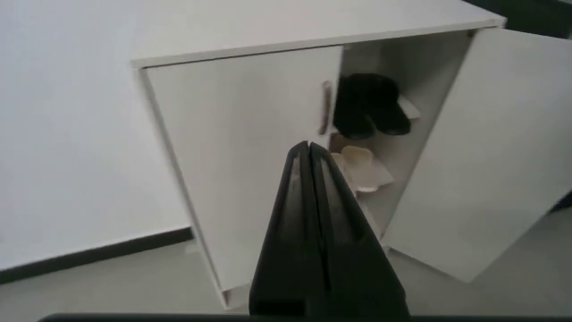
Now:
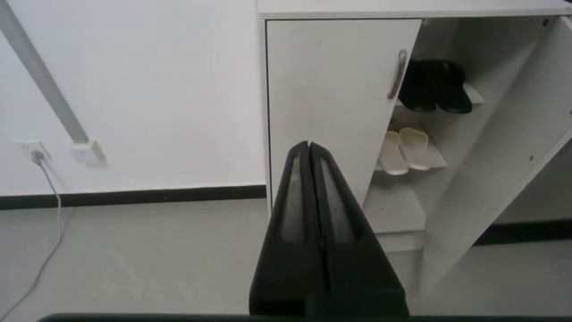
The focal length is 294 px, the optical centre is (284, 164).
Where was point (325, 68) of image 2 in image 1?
[236, 113]
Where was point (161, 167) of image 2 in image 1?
[76, 226]
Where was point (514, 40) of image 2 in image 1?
[442, 52]
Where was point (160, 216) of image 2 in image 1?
[86, 281]
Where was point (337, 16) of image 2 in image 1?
[236, 52]
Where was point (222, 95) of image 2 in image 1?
[133, 137]
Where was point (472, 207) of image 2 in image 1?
[425, 222]
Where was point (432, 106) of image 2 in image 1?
[369, 131]
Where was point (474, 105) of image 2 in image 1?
[412, 120]
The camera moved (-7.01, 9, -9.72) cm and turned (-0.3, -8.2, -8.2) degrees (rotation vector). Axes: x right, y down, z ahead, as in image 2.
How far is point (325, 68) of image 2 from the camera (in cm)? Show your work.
Same point in image 1: (236, 113)
Lens distortion: small
Corrected for the turn = (236, 113) rotated by (0.3, 8.2, 8.2) degrees = (286, 109)
Disparity in y = 109 - 68 = 41 px
Pixels from centre = 109 - 164 = -55 px
Depth = (focal length × move down - pixels from centre × move ahead) / disparity = (294 × 9 - (-55) × (-9.72)) / 41 = (2646 - 534.6) / 41 = 2111.4 / 41 = 51.5 cm
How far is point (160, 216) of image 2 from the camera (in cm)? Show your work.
Same point in image 1: (86, 281)
Lens distortion: small
Corrected for the turn = (86, 281) rotated by (0.3, 8.2, 8.2) degrees = (129, 246)
Disparity in x = 129 - 160 = -31 px
Pixels from centre = 129 - 284 = -155 px
Depth = (focal length × move right - pixels from centre × move ahead) / disparity = (294 × (-7.01) - (-155) × (-9.72)) / (-31) = (-2060.94 - 1506.6) / (-31) = -3567.54 / (-31) = 115.1 cm
